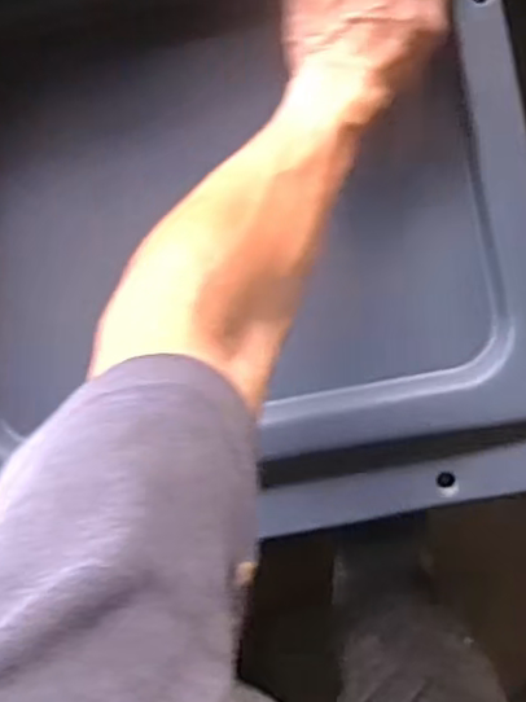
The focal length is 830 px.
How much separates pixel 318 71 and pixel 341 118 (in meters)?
0.05

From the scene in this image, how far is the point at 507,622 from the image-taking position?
0.97 m

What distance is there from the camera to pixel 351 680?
2.563ft

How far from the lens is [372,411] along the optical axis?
52.9 centimetres

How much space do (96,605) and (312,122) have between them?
0.30m

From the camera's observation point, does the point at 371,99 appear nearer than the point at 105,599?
No

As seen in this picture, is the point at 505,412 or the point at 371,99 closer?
the point at 371,99

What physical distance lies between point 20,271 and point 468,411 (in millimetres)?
313

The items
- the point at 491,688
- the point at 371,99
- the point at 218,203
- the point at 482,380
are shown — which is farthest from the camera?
the point at 491,688

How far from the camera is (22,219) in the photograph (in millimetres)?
558

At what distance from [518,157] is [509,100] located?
3.7cm

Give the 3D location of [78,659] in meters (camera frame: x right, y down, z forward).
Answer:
(-0.043, 0.071, 0.199)

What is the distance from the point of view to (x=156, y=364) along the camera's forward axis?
0.939ft

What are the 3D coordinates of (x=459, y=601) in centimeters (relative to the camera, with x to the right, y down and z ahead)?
(22.3, 28.1, 98.6)

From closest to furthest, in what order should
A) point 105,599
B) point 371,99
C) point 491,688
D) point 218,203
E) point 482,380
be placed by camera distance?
point 105,599 < point 218,203 < point 371,99 < point 482,380 < point 491,688

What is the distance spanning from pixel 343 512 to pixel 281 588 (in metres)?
0.45

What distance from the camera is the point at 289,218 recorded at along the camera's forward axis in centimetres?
37.9

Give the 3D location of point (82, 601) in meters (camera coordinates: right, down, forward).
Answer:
(-0.044, 0.060, 0.205)

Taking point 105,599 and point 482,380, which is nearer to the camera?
point 105,599

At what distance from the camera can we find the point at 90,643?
20.3cm

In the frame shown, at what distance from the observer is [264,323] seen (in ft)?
1.17

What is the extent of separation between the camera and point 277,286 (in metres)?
0.36
